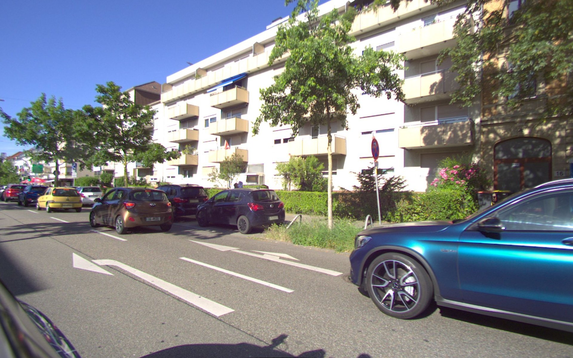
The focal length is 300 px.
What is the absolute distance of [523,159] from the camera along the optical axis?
14.9m

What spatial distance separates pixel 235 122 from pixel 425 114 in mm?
15739

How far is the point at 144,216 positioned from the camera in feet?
29.6

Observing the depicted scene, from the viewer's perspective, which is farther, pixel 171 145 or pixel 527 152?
pixel 171 145

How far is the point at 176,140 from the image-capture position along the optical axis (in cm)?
3364

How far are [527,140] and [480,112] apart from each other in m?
2.52

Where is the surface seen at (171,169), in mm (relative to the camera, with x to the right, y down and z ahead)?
(-13795, -1074, 37273)

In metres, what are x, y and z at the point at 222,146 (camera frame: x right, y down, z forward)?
(-6.09, -3.10, 30.55)

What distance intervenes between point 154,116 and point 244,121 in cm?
1035

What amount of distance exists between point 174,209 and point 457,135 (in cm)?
1396

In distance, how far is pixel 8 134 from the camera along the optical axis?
88.2 ft

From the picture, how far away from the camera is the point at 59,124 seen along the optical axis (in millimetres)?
26306

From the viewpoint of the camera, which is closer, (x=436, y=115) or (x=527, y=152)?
(x=527, y=152)

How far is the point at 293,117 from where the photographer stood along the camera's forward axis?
986 cm

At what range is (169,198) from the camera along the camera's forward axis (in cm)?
991

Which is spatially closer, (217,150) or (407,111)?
(407,111)

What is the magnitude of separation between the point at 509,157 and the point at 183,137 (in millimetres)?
28507

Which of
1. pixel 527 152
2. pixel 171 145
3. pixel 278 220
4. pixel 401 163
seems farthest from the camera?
pixel 171 145

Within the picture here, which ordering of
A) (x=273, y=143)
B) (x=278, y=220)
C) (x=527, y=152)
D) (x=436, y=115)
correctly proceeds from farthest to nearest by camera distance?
1. (x=273, y=143)
2. (x=436, y=115)
3. (x=527, y=152)
4. (x=278, y=220)

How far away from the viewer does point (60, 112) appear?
29414 millimetres

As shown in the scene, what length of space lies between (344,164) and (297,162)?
4334mm

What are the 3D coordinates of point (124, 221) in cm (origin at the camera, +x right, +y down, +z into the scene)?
(-478, 127, 900)

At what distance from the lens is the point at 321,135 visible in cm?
2266
